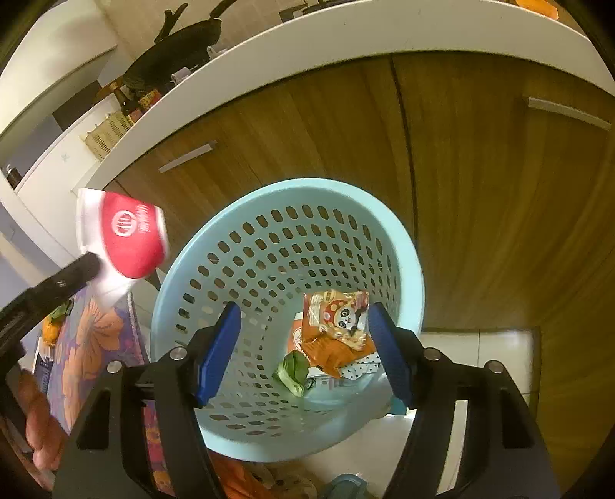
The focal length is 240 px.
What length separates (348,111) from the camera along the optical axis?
0.201 meters

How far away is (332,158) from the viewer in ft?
0.841

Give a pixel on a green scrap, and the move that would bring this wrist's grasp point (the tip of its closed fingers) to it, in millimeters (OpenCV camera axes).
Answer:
(294, 370), offset (-20, 155, 209)

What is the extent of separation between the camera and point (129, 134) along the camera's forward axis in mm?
265

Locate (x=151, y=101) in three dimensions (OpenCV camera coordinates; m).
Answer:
(-0.637, -0.609, 0.670)

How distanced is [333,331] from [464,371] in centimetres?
27.6

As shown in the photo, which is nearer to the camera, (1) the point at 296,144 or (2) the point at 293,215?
(1) the point at 296,144

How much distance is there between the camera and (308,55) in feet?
0.484

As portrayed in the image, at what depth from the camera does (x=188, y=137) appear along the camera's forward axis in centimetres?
27.3

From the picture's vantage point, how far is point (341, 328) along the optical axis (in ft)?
1.078

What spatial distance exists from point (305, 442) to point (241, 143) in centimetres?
30.5

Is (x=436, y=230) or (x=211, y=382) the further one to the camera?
(x=436, y=230)

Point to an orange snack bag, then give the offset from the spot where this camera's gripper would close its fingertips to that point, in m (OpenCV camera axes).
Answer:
[336,334], offset (0.043, 0.087, 0.198)

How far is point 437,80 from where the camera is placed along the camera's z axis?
143 millimetres

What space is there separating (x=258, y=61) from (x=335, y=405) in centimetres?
44.4

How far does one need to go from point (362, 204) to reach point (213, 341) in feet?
0.525

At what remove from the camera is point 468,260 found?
32.0cm

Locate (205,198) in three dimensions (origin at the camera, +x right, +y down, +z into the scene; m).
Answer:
(-0.181, -0.091, 0.388)

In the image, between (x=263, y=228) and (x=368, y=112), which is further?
(x=263, y=228)
